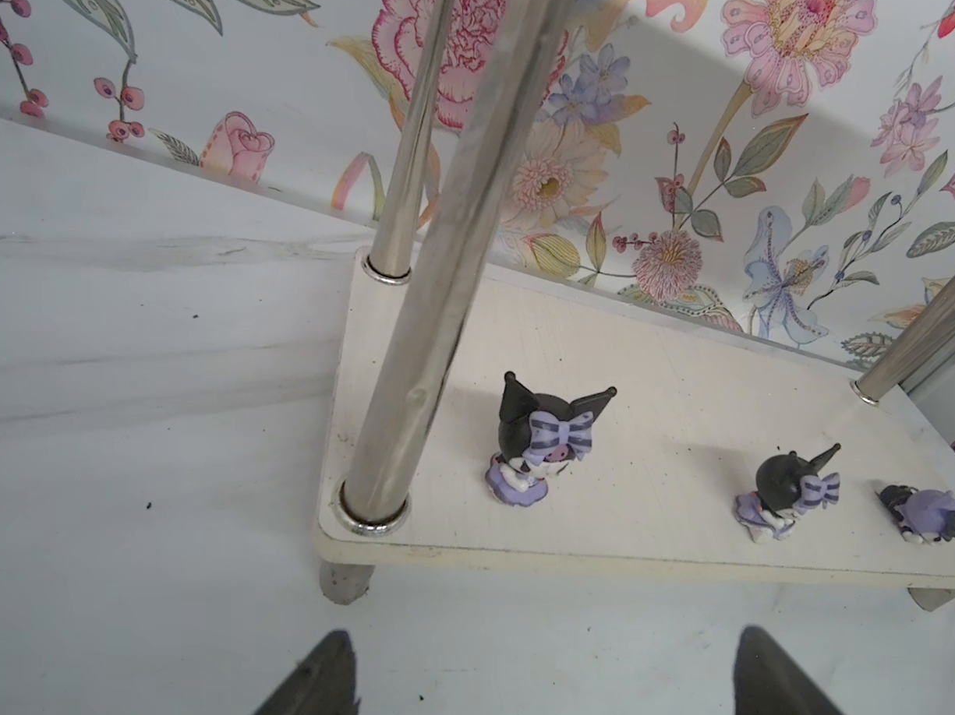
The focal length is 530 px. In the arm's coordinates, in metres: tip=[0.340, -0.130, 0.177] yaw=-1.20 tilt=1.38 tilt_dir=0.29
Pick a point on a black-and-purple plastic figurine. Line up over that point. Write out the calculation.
Black-and-purple plastic figurine: at (542, 424)
Going straight down, the gripper lands: below the image
Error right in the image ≈ 0.021 m
Error up in the image ≈ 0.108 m
Image right, in the arm's axes = (cos(yaw), sin(yaw)) = (cos(-1.20), sin(-1.20)) = (0.362, -0.932)
Image up, in the arm's axes = (-sin(yaw), cos(yaw)) = (0.932, 0.362)
Move = error right * image right + error up * image up = 0.021 * (0.362, -0.932) + 0.108 * (0.932, 0.362) = (0.108, 0.020) m
Target = tip + move = (0.340, -0.130) + (0.108, 0.020) = (0.448, -0.110) m
Length of the move = sqrt(0.108^2 + 0.020^2) = 0.110 m
Lined up before the move (within 0.02 m)? 0.110 >= 0.02, so no
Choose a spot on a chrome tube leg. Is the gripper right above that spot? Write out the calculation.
Chrome tube leg: at (516, 77)
Going straight down, the gripper lands: below the image
Error right in the image ≈ -0.034 m
Error up in the image ≈ 0.083 m
Image right, in the arm's axes = (cos(yaw), sin(yaw)) = (cos(-1.20), sin(-1.20)) = (0.362, -0.932)
Image up, in the arm's axes = (-sin(yaw), cos(yaw)) = (0.932, 0.362)
Move = error right * image right + error up * image up = -0.034 * (0.362, -0.932) + 0.083 * (0.932, 0.362) = (0.065, 0.062) m
Target = tip + move = (0.340, -0.130) + (0.065, 0.062) = (0.405, -0.068) m
Length of the move = sqrt(0.065^2 + 0.062^2) = 0.090 m
Lined up (within 0.02 m)? 0.090 >= 0.02, so no
